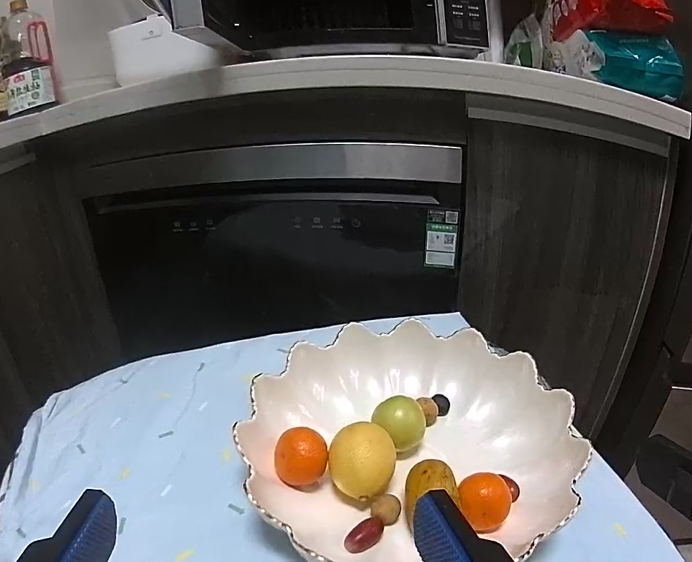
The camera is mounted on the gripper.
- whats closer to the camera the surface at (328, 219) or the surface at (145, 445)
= surface at (145, 445)
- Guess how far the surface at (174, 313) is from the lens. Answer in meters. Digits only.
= 0.721
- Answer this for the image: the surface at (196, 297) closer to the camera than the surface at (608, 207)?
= No.
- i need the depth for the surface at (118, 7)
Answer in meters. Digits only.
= 0.785
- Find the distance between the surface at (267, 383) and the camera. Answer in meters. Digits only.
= 0.372
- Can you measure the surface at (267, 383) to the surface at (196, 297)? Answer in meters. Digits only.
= 0.380
